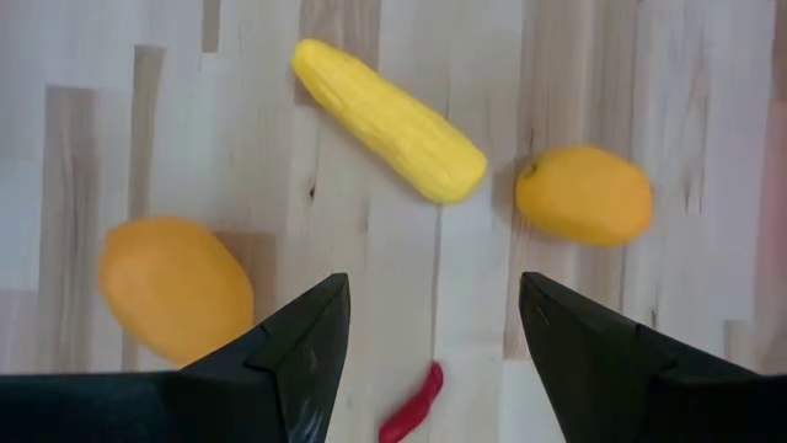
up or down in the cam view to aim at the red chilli Down
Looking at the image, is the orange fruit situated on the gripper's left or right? Left
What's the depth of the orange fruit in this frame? 175mm
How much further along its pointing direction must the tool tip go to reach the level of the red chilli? 86mm
